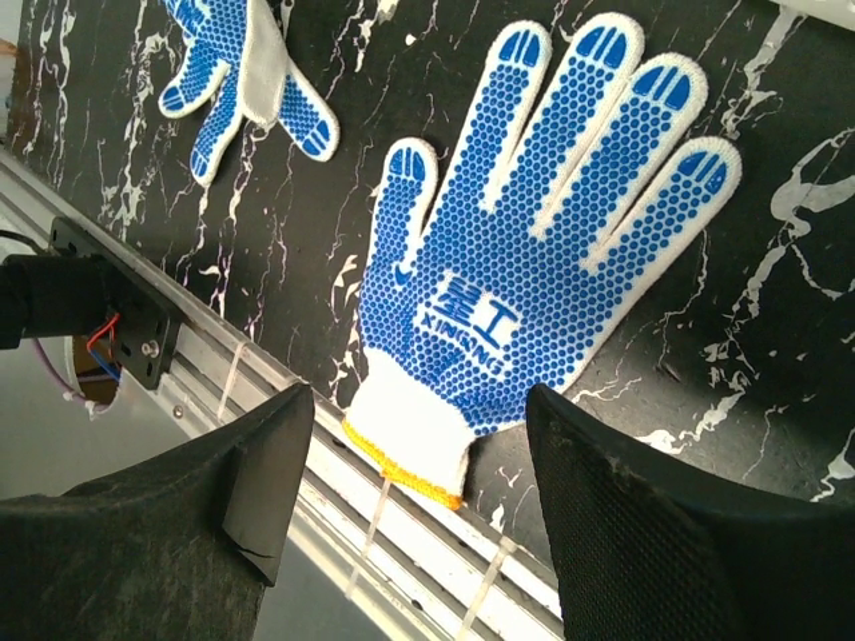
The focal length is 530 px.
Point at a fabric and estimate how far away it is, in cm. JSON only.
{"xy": [556, 221], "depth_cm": 21.9}
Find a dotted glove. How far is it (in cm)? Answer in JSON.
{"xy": [235, 56], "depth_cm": 30.2}
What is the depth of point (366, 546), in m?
0.293
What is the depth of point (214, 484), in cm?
8.1
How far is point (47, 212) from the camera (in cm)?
49.0
